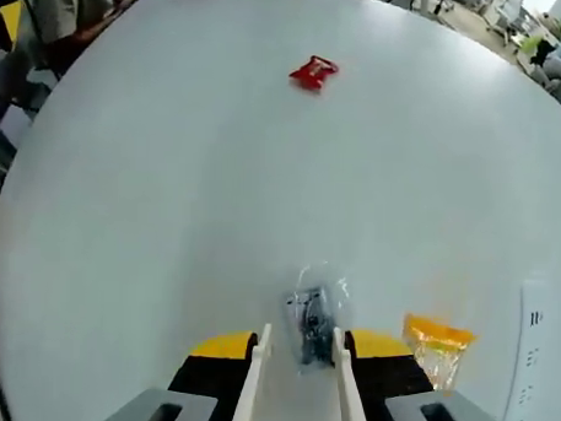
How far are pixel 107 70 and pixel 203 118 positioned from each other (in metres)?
0.171

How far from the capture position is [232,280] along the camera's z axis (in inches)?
6.15

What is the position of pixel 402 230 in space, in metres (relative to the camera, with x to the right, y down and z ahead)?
(0.088, 0.014, 0.174)

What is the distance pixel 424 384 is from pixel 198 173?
0.179 m

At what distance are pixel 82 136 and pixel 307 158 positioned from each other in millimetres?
214

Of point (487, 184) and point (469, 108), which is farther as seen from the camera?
point (469, 108)

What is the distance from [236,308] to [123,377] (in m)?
0.101

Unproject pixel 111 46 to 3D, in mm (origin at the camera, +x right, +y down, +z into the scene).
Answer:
(-236, -222, 245)

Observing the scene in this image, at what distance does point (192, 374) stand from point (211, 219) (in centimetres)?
11.3

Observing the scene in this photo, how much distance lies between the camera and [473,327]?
148 millimetres

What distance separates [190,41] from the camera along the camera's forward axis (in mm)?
241

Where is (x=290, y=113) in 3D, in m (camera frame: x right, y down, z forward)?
(0.007, -0.080, 0.205)

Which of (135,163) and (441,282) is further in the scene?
(135,163)

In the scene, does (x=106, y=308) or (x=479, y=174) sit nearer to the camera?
(x=106, y=308)

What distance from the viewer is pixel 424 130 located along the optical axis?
0.690 ft

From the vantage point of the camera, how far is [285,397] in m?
0.131

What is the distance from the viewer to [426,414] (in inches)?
1.80

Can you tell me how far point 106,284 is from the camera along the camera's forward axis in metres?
0.148

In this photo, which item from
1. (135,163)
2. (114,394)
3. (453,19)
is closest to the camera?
(114,394)

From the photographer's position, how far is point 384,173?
19.0cm

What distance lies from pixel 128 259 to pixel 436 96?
1.084 ft

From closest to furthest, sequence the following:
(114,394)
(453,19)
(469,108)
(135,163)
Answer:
(114,394) → (135,163) → (469,108) → (453,19)

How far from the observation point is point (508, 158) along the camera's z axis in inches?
8.36
